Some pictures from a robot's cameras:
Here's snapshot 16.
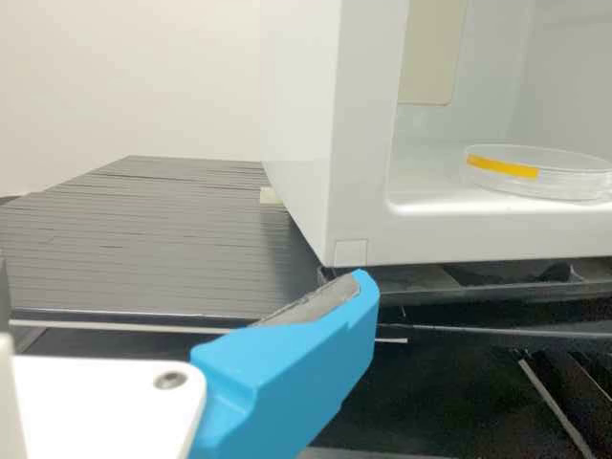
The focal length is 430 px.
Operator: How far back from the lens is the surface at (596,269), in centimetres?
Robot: 27.4
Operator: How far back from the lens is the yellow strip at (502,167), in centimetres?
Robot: 27.3
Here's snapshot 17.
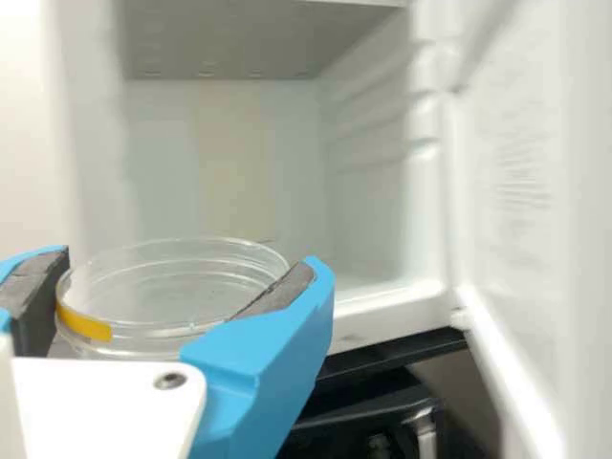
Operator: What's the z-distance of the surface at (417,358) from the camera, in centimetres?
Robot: 36.3
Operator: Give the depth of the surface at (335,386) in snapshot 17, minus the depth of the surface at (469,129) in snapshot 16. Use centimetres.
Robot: -16.9
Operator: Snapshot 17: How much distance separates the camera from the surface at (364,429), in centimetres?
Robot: 33.2
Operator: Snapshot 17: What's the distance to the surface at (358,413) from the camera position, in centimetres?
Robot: 33.0
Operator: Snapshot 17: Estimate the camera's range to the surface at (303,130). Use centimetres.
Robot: 58.3
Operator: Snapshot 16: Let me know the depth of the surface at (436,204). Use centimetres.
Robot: 25.0
